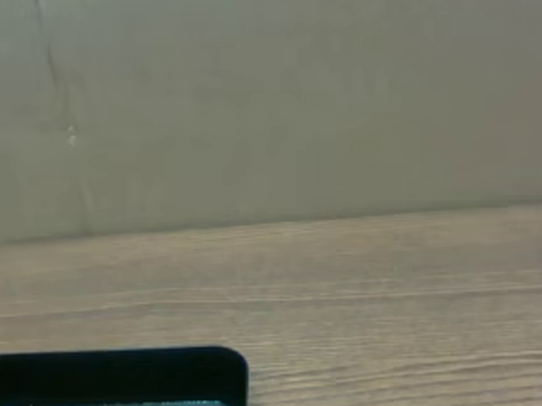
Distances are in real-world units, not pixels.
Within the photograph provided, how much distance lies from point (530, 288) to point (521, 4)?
267 mm

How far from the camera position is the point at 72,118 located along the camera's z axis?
23.02 inches

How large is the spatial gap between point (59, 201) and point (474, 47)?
449 mm

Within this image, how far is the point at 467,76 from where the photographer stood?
1.939 feet

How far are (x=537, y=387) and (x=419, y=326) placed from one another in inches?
3.56

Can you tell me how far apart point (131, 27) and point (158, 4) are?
34 millimetres

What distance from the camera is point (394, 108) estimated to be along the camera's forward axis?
23.59 inches

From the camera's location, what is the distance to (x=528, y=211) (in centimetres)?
61.6

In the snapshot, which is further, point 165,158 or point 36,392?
point 165,158

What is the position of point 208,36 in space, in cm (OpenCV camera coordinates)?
(-6.1, -15.8, 56.1)

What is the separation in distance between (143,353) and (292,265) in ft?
0.701

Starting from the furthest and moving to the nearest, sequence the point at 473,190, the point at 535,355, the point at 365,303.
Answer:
the point at 473,190, the point at 365,303, the point at 535,355

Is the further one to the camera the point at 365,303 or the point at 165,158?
the point at 165,158

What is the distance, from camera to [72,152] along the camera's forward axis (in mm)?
599

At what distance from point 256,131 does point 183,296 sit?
0.194 m

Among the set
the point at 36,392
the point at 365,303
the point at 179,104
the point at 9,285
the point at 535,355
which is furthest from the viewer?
the point at 179,104

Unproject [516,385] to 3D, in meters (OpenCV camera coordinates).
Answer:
(0.152, 0.115, 0.370)

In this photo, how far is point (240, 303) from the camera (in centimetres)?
48.3

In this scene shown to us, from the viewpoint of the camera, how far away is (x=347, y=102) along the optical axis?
0.595 meters

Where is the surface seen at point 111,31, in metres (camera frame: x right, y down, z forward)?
(-0.153, -0.164, 0.553)

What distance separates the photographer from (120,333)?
0.450 m

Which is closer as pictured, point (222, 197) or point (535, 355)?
point (535, 355)

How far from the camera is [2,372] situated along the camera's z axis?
35.5 cm
